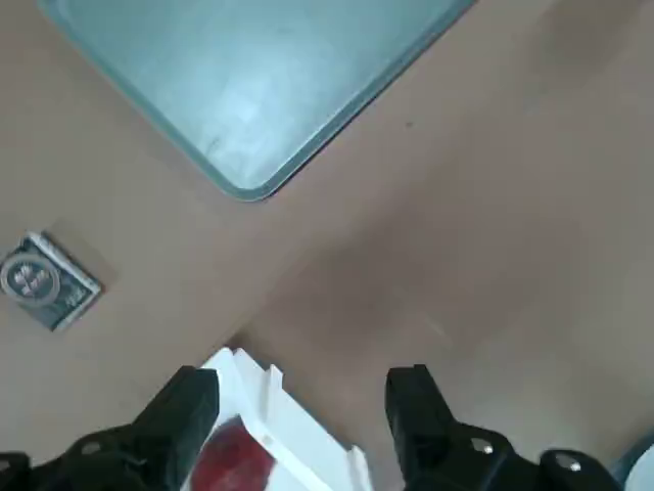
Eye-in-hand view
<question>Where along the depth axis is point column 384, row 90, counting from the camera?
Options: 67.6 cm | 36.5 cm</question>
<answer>36.5 cm</answer>
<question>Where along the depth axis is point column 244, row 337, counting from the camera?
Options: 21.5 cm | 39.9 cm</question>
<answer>39.9 cm</answer>
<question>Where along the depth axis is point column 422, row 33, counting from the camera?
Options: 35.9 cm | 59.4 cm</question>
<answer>35.9 cm</answer>
